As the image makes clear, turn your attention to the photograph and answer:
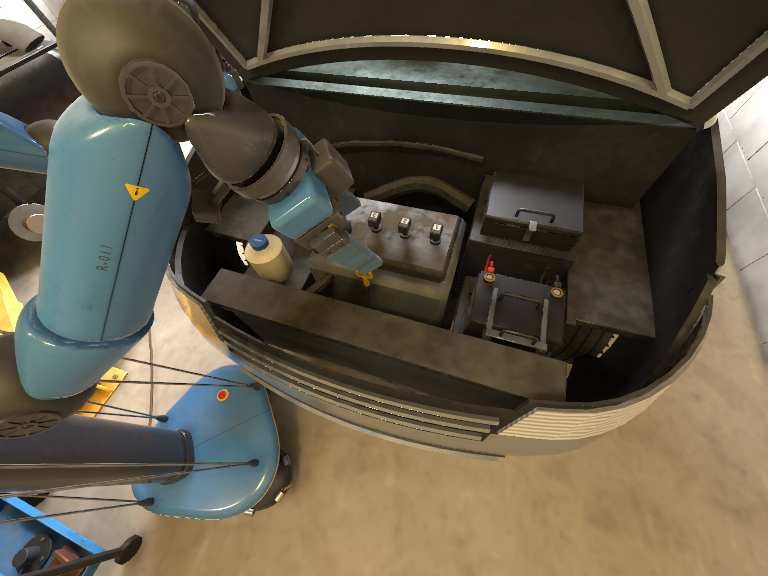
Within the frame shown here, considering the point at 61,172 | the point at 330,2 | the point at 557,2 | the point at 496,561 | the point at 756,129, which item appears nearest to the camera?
the point at 61,172

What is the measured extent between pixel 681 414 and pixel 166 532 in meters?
2.28

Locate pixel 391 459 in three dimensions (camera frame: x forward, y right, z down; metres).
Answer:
(1.312, 0.033, 0.758)

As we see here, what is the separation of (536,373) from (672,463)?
110.3 centimetres

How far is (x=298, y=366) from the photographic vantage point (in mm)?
755

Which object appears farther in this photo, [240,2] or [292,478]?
[292,478]

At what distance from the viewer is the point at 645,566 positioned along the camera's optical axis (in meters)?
1.08

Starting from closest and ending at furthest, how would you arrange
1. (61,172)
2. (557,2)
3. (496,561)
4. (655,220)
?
(61,172), (557,2), (655,220), (496,561)

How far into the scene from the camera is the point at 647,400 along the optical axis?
2.075ft

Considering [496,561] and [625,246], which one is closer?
[625,246]

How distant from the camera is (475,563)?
43.99 inches

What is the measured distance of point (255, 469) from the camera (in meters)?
1.09

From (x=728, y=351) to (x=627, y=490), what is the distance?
899mm

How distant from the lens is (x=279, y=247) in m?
1.01

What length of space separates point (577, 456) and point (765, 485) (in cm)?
69.3

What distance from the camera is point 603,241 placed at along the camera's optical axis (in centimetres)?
102.1

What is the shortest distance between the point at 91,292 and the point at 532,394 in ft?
2.57

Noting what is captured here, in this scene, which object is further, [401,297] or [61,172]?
[401,297]

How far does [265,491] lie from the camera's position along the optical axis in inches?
42.17

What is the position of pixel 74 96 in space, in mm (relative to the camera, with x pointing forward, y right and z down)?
(1965, -2050, -1269)

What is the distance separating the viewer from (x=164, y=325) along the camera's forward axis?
1745mm

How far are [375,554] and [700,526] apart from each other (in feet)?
4.08

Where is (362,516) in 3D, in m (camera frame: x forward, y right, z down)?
(1.214, -0.088, 0.935)
